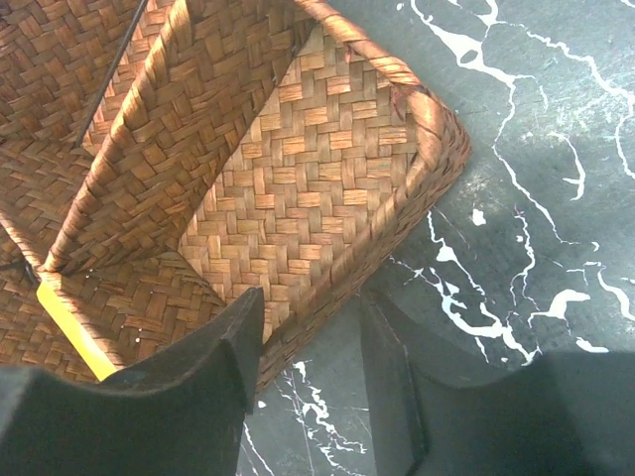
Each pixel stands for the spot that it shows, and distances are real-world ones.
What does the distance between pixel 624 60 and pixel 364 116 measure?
0.325ft

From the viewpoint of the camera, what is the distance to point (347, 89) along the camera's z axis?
196 mm

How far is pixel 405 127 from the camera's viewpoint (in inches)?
7.39

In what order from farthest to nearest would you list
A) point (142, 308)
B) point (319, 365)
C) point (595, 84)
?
point (319, 365) > point (142, 308) > point (595, 84)

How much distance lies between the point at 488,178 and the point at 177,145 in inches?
5.26

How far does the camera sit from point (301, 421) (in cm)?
23.3

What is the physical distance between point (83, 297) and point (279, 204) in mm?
98

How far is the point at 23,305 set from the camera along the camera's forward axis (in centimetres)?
27.9

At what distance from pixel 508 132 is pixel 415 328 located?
0.365 ft

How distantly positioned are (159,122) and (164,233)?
7.8 cm

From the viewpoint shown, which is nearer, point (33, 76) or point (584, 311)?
point (584, 311)

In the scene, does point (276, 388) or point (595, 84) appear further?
point (276, 388)

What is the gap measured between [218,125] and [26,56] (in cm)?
10.1

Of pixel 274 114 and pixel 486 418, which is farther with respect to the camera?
pixel 274 114

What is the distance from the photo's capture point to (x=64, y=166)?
0.240m

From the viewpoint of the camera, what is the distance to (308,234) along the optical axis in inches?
8.43

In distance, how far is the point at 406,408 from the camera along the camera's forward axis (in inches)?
3.20

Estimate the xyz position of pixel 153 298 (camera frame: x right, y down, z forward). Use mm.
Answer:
(-81, 30, 210)

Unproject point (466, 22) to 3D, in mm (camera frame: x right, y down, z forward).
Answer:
(61, -88, 175)

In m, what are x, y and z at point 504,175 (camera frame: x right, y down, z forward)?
(0.077, -0.026, 0.176)

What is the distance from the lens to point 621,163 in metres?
0.159

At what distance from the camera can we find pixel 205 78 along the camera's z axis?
6.79 inches

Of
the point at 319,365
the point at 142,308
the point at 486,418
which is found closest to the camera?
the point at 486,418
